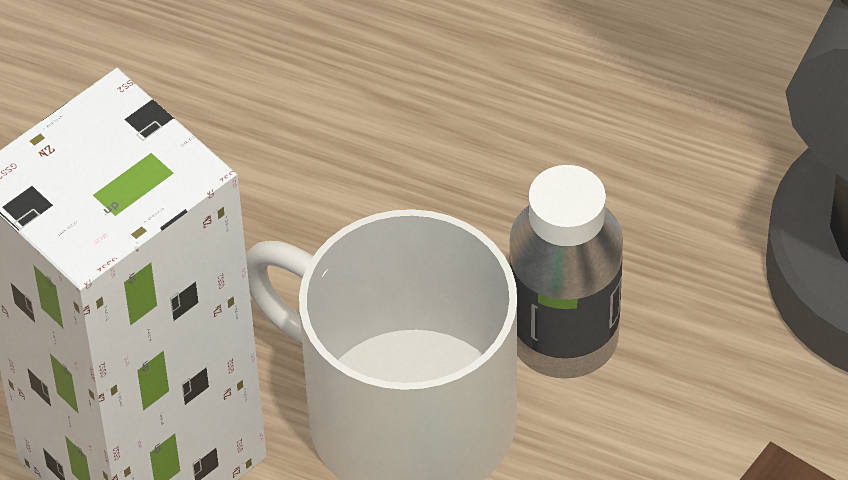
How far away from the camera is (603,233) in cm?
144.5

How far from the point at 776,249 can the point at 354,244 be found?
0.177 meters

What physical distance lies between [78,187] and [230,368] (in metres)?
0.124

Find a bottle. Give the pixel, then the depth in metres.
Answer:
(566, 274), 1.444 metres

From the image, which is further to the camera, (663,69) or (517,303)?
(663,69)

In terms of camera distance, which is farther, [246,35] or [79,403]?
[246,35]

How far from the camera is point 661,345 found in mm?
1509

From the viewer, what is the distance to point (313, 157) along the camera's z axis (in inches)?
61.76

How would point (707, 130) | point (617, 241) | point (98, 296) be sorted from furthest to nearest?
point (707, 130) → point (617, 241) → point (98, 296)

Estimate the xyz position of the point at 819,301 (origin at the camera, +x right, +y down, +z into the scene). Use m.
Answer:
(0.159, 0.025, 1.479)

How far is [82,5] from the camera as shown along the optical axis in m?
1.620

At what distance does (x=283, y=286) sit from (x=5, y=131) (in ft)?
0.483

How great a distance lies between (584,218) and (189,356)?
16.6cm

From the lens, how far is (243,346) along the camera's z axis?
1.408 metres

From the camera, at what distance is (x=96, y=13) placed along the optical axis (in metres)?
1.617

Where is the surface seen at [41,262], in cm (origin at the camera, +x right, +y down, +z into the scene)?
(-13.7, 0.8, 131.1)

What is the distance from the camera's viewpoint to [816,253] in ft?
4.894

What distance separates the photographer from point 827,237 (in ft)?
4.909
